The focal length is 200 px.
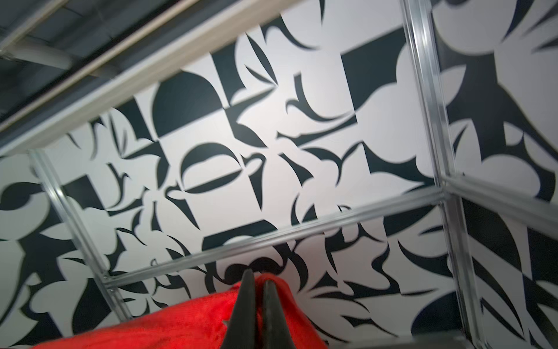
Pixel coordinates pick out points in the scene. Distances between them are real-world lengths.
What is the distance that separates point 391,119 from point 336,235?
33.8 centimetres

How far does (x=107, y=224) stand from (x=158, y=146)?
1.254 feet

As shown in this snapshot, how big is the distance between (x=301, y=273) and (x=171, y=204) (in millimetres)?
490

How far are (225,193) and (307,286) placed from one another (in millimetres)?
400

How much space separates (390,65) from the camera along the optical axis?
0.487 meters

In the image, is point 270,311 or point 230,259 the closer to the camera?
point 270,311

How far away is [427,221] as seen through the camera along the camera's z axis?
56.5 cm

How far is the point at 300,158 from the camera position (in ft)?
1.849

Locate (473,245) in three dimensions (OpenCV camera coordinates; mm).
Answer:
(478, 165, 513)

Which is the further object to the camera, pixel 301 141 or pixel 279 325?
pixel 301 141

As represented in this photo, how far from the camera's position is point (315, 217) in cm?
60.1

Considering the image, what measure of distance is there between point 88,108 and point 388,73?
0.866m

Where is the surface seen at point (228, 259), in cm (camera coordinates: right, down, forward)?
(-18.2, 28.0, 68.0)

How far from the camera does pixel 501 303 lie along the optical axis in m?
0.479

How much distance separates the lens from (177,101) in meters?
0.562

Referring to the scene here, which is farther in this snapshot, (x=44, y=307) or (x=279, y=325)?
(x=44, y=307)

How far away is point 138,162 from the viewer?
2.047 feet

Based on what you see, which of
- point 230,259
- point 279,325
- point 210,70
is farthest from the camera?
point 230,259

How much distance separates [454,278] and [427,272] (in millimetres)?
67

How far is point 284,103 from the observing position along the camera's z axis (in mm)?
533

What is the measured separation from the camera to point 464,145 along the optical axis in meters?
0.443

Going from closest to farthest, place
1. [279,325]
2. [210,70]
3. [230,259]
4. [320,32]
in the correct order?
[279,325] → [320,32] → [210,70] → [230,259]

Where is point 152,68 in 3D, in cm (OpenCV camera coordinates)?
(-35.1, -27.4, 52.7)
